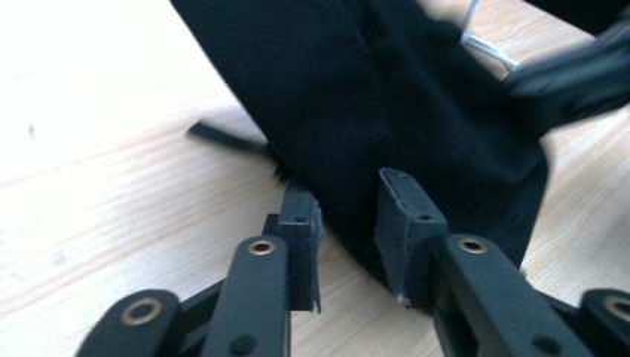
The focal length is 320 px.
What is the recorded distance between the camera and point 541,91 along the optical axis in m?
0.13

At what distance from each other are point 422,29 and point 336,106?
62 millimetres

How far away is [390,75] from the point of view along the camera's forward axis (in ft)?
0.44

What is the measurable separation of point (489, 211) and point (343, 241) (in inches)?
2.26

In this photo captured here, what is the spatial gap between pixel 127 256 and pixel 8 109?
14.6cm

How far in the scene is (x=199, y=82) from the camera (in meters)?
0.26

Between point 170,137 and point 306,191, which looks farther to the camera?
point 170,137

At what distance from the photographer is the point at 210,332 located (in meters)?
0.05

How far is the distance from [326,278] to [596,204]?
21.3 centimetres

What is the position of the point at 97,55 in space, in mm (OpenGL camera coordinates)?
(-178, 100, -261)

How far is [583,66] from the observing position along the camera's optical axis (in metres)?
0.13

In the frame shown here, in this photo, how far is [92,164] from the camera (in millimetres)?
195

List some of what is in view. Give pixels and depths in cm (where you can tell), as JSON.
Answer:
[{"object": "black cap", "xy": [387, 112]}, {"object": "pale wooden desk", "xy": [112, 149], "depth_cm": 20.5}]

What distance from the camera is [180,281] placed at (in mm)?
159

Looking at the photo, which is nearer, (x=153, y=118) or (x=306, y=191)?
(x=306, y=191)

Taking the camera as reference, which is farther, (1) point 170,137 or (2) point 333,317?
(1) point 170,137

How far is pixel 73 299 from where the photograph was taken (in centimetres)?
14.7

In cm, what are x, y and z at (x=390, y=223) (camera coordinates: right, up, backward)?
(2.1, -1.3, -9.1)
